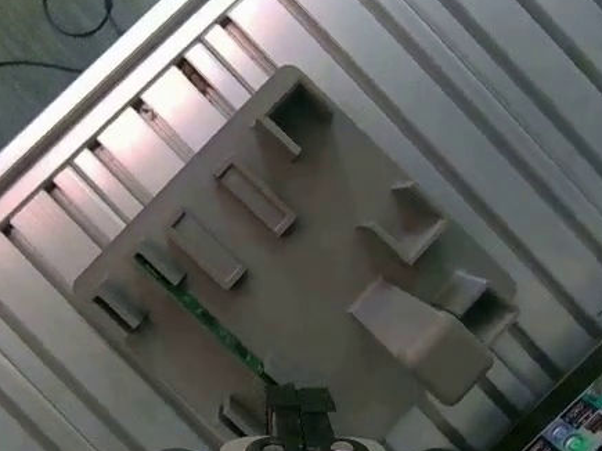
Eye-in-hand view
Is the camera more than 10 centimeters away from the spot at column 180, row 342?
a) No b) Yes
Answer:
b
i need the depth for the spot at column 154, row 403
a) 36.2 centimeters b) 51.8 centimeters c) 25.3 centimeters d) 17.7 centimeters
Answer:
a
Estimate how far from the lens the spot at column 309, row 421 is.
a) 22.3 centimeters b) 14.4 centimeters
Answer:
b
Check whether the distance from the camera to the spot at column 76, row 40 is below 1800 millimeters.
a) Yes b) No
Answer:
a
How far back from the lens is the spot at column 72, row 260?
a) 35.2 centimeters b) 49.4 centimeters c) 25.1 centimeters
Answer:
a
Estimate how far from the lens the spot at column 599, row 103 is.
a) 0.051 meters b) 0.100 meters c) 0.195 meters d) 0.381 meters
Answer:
d
